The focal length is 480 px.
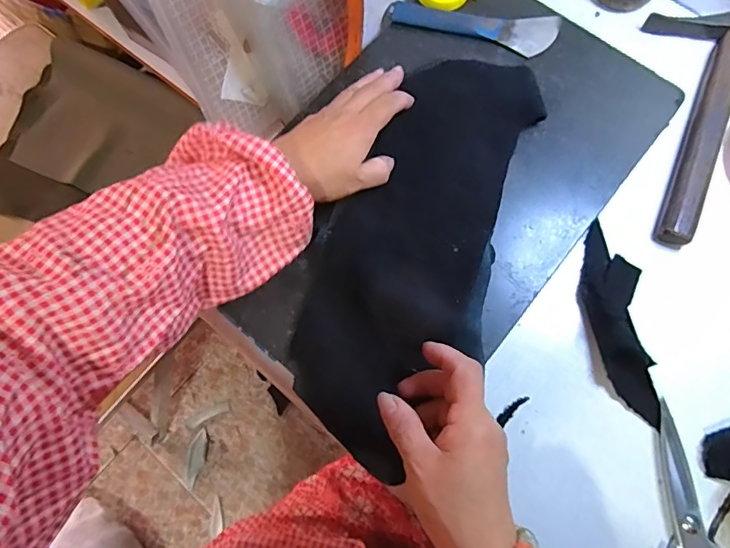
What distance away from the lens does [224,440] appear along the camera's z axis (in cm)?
109.0

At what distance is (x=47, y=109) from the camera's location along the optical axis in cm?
74.0

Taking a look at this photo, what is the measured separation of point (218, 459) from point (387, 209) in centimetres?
91.1

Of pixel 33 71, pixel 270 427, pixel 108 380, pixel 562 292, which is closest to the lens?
pixel 108 380

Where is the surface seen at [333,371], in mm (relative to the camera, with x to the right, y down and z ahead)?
(-24, 72, 354)

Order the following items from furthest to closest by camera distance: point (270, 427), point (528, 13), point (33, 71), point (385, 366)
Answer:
point (270, 427) → point (33, 71) → point (528, 13) → point (385, 366)

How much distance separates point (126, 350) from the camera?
0.910 feet

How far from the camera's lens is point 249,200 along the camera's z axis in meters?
0.321

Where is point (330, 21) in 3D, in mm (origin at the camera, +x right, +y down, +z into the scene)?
(-32, -234, 442)

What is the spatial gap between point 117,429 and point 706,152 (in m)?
1.192

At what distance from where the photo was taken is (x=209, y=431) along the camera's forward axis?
1.093 metres

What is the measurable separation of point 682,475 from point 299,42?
0.470m

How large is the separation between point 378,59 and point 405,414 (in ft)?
1.020

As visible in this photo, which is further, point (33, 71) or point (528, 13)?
point (33, 71)

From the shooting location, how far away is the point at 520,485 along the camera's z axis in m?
0.354

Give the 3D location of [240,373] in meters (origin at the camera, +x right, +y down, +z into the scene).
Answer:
(-0.296, 0.236, 1.132)

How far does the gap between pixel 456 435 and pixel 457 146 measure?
0.764 ft

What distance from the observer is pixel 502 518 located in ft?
0.874

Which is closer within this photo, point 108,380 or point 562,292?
point 108,380

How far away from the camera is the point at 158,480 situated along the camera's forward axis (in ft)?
3.490

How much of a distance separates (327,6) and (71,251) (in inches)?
12.33

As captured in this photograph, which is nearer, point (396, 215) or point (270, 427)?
point (396, 215)

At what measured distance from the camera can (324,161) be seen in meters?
0.346
